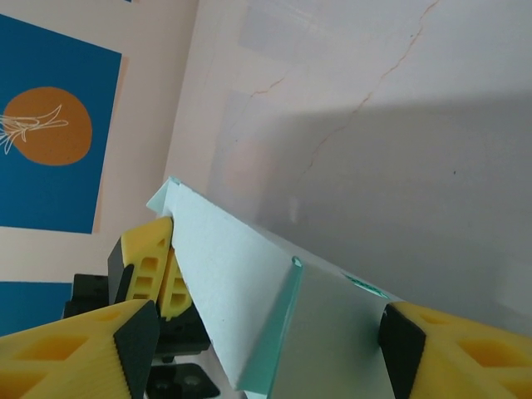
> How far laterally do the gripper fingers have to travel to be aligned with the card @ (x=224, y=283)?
left 17 mm
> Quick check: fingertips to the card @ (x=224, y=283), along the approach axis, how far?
27 mm
